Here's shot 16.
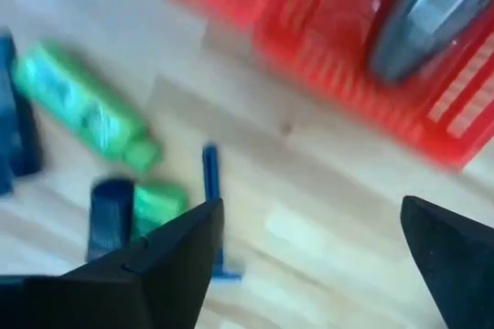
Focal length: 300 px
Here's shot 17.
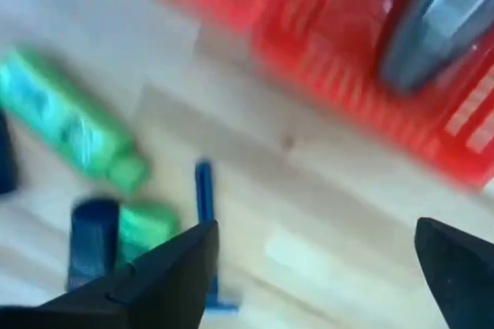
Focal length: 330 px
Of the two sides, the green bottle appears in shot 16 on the left.
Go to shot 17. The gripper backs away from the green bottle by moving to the right.
